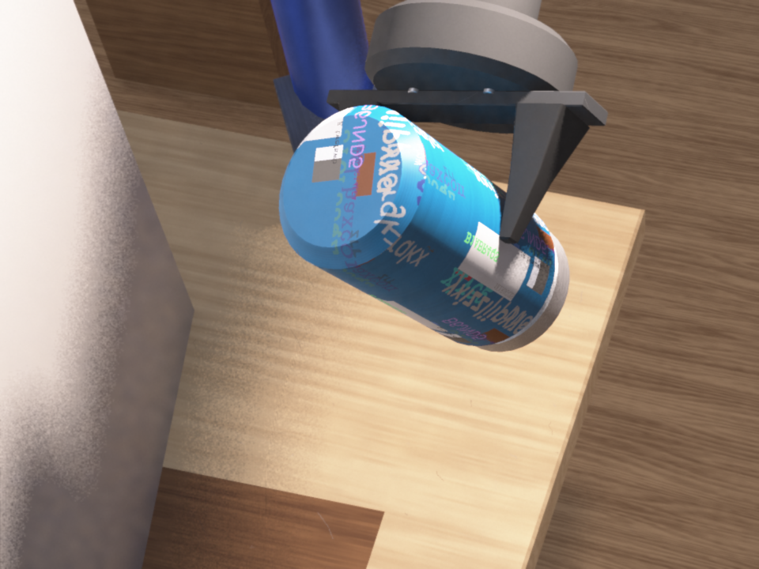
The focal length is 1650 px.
the jar @ (419, 231) depth estimate: 57.0 centimetres
the spot at (72, 545) depth (from camera): 86.2 centimetres
depth at the spot at (243, 491): 99.9 centimetres
the spot at (215, 393) or the spot at (197, 43) nearer camera: the spot at (215, 393)
distance from the jar @ (419, 231) to the spot at (243, 491): 46.2 centimetres
